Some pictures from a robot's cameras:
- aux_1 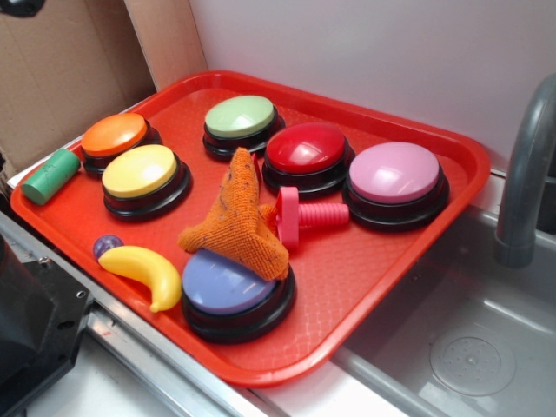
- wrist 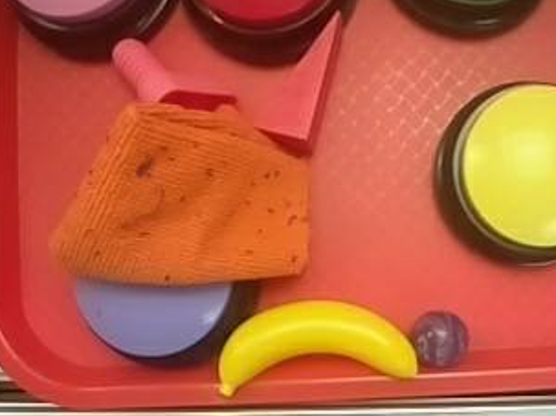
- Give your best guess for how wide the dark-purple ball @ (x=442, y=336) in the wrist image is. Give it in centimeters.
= 2.4
